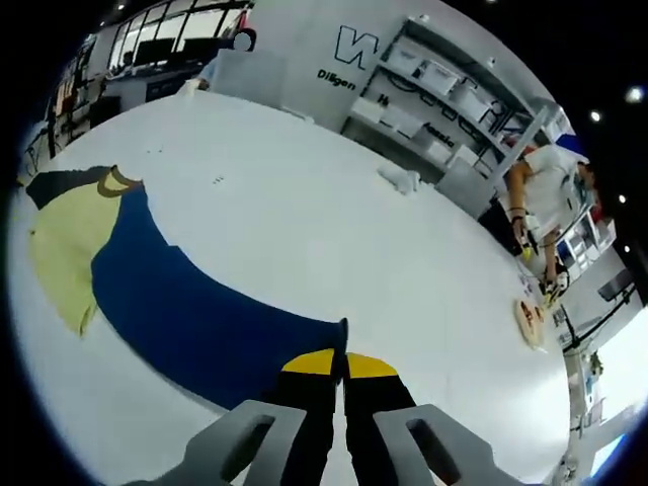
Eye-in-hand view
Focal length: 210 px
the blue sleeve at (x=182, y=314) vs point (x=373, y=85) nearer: The blue sleeve at (x=182, y=314).
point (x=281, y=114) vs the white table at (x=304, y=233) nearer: The white table at (x=304, y=233).
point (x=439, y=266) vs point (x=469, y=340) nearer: Point (x=469, y=340).
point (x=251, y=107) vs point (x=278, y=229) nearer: Point (x=278, y=229).
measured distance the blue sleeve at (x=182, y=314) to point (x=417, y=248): 44.5 cm.
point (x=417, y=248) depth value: 45.2 cm.
